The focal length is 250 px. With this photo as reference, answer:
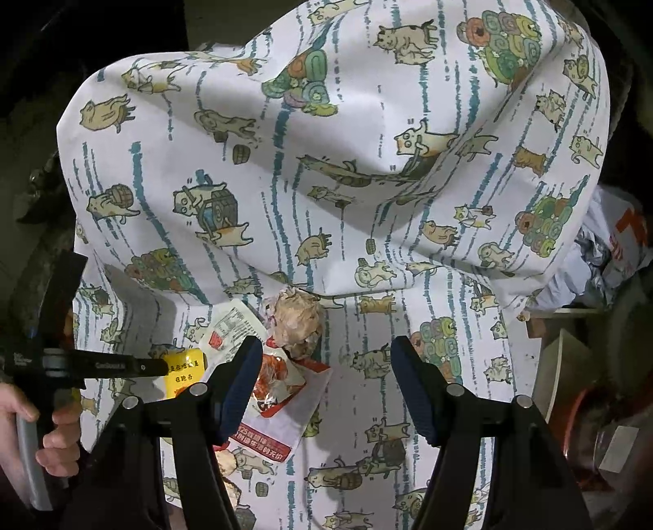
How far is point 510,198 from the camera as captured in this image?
0.19m

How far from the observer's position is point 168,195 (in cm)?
13.1

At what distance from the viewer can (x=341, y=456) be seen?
0.19m

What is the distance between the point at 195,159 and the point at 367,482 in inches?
11.90

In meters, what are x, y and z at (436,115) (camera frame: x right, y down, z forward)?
(0.067, -0.095, 0.118)

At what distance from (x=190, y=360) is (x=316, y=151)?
240mm

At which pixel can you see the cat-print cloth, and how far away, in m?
(367,183), 0.165 m

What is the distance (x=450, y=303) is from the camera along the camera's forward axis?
10.76 inches

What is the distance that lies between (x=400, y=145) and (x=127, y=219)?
19.2 centimetres

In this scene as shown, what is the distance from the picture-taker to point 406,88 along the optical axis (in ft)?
0.39

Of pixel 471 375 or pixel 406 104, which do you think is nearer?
pixel 406 104

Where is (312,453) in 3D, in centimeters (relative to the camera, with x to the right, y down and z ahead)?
(-1.3, 16.7, 19.2)

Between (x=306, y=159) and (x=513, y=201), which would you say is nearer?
(x=306, y=159)

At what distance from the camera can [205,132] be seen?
13.5 cm

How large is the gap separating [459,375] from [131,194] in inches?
13.14

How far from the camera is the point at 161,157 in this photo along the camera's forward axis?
0.12 metres

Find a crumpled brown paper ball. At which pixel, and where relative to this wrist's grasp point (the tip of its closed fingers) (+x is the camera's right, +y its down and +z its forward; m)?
(296,320), offset (-0.027, 0.003, 0.083)

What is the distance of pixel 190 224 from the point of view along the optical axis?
150mm

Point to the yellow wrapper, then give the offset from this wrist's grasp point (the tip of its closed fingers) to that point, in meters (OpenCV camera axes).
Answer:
(183,373), offset (-0.155, 0.070, 0.096)

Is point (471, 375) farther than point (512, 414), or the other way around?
point (471, 375)
